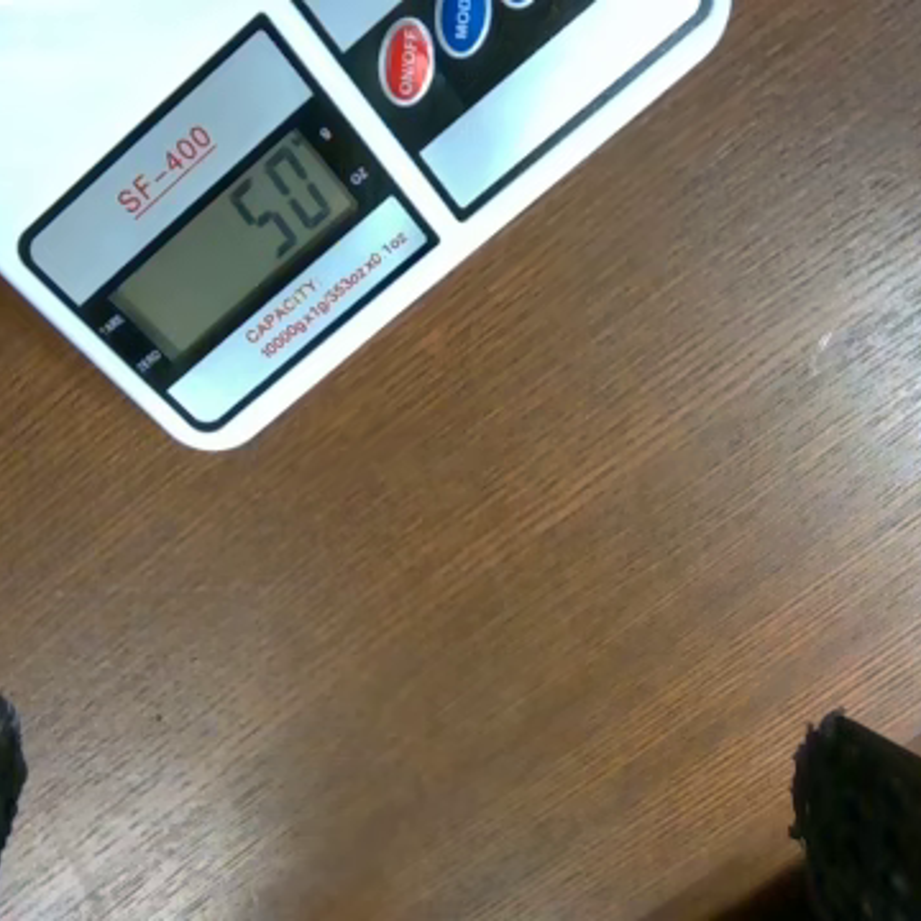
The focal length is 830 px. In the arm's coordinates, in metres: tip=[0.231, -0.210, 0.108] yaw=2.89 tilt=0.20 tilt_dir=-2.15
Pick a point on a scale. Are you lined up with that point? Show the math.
Scale: at (221, 167)
Spot straight below the gripper: (390, 471)
Offset right in the image ≈ -0.034 m
Offset up in the image ≈ 0.070 m
Image right, in the arm's axes = (cos(yaw), sin(yaw)) = (cos(2.89), sin(2.89)) = (-0.969, 0.249)
Image up, in the arm's axes = (-sin(yaw), cos(yaw)) = (-0.249, -0.969)
Move = offset right × image right + offset up × image up = -0.034 × (-0.969, 0.249) + 0.070 × (-0.249, -0.969) = (0.016, -0.076) m
Target = tip + move = (0.231, -0.210) + (0.016, -0.076) = (0.247, -0.286) m
Distance to move = √(0.016² + (-0.076)²) = 0.078 m
Lined up (within 0.02 m)? 0.078 ≥ 0.02, so no
